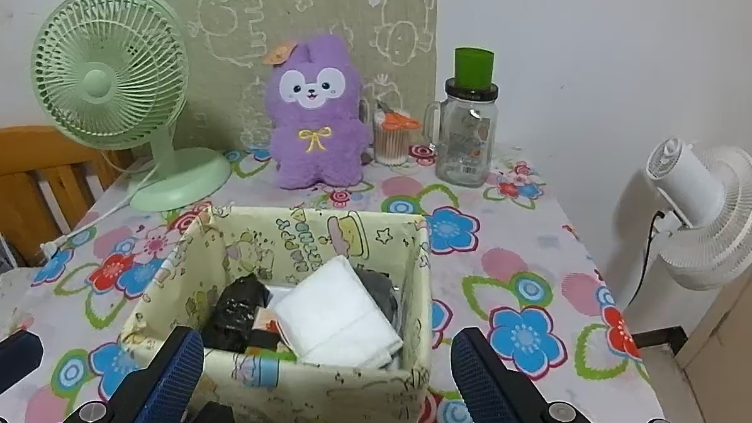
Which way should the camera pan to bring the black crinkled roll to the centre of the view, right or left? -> left
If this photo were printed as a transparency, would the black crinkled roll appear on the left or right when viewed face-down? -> right
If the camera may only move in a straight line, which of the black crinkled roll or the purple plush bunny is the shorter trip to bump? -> the black crinkled roll
